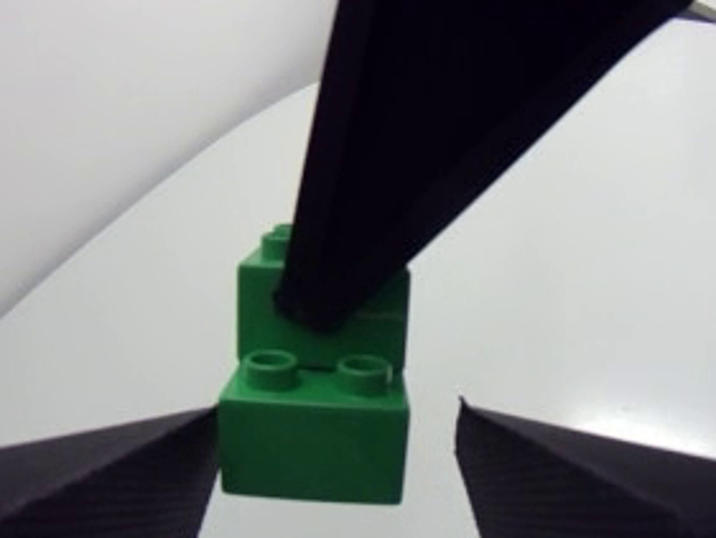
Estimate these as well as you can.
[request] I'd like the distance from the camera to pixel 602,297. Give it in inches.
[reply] ~14.5 in
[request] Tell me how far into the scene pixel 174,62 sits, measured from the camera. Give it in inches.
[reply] ~27.7 in
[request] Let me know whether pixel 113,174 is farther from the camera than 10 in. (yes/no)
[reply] yes
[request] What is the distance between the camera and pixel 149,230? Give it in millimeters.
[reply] ~618 mm
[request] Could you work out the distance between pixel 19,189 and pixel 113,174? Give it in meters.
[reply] ~0.129 m
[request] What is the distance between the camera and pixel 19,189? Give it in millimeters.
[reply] ~580 mm
